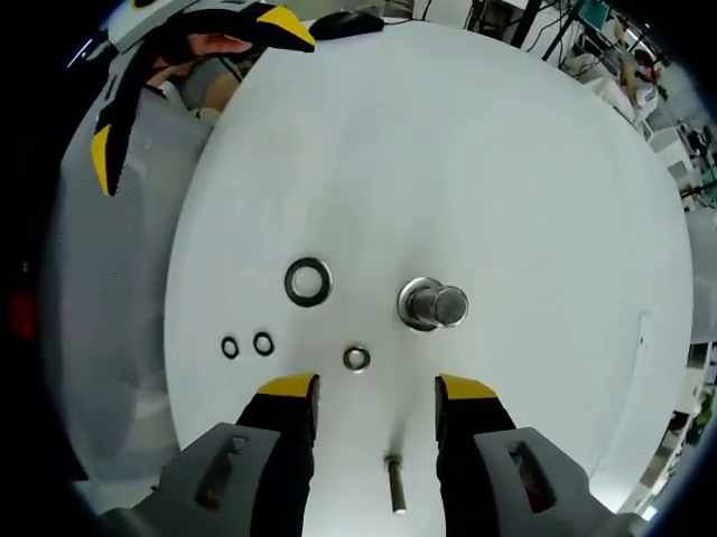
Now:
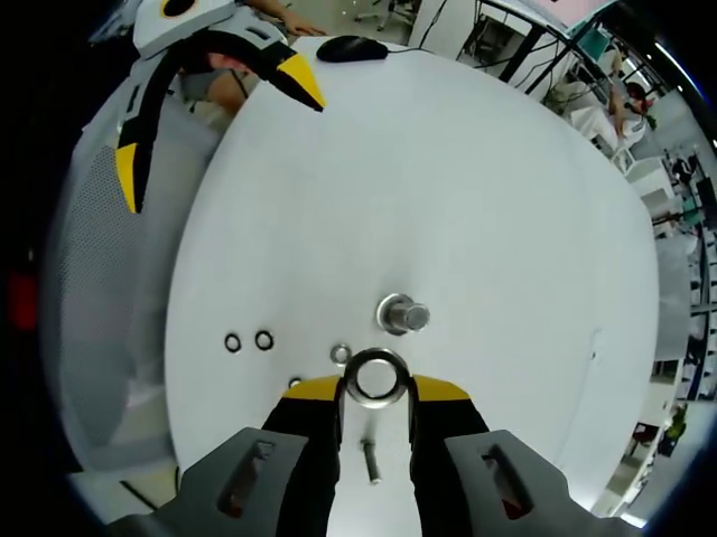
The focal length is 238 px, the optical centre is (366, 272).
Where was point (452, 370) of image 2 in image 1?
[492, 371]
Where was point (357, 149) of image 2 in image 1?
[361, 118]
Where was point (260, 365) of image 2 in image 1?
[261, 372]
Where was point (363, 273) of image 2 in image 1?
[378, 256]
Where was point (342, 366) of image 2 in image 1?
[359, 372]
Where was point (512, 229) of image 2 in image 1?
[549, 197]
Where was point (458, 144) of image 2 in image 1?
[475, 107]
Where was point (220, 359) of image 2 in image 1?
[218, 366]
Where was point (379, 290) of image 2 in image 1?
[398, 277]
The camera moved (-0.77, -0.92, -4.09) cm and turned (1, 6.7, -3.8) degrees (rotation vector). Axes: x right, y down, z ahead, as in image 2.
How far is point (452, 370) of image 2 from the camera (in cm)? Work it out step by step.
Same point in image 1: (492, 371)
Lens distortion: too large to triangulate
Estimated depth ≈ 20.7 cm
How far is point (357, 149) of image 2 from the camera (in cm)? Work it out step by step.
Same point in image 1: (361, 118)
Lens distortion: too large to triangulate
Estimated depth ≈ 22.9 cm
